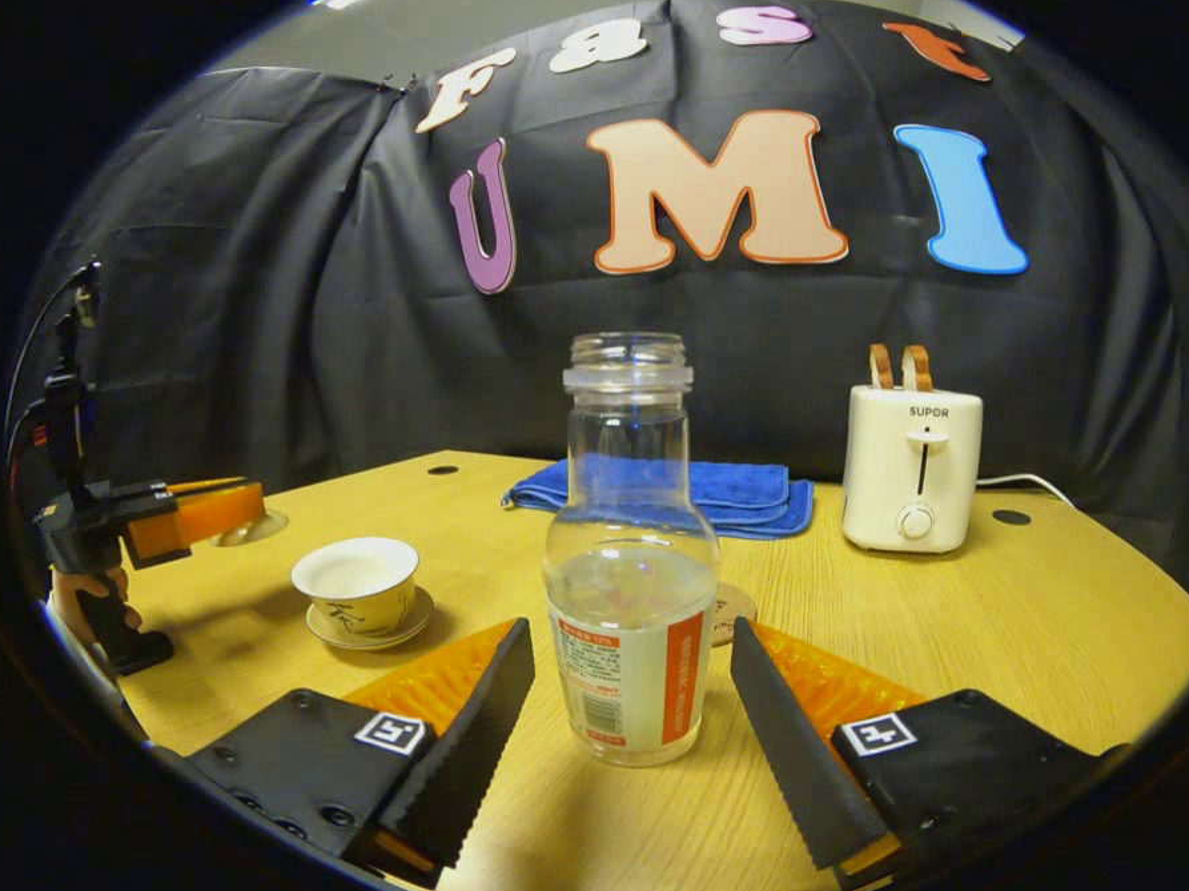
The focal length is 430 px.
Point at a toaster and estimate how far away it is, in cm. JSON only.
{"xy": [911, 465], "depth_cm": 28.7}
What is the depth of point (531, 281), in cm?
59.7
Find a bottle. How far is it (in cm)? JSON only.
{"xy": [629, 578], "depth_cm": 10.1}
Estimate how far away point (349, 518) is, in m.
0.417
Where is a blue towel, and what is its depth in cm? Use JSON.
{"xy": [722, 492], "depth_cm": 43.6}
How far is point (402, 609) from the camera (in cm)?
20.6
